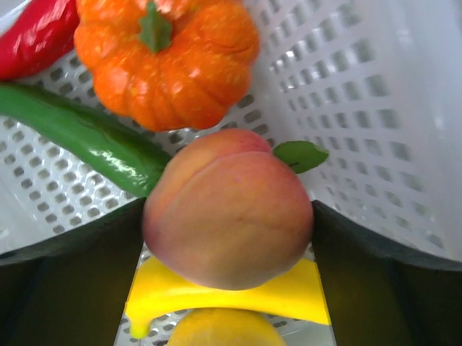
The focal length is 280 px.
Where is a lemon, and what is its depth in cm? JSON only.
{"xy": [228, 331], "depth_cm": 15.5}
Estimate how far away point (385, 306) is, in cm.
7.2
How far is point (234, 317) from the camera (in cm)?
16.3
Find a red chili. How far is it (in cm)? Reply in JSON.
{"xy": [37, 36], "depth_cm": 14.3}
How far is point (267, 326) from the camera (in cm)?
16.9
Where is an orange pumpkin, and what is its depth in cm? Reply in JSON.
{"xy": [166, 58], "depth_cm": 11.2}
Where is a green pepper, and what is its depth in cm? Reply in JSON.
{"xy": [79, 136], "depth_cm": 14.5}
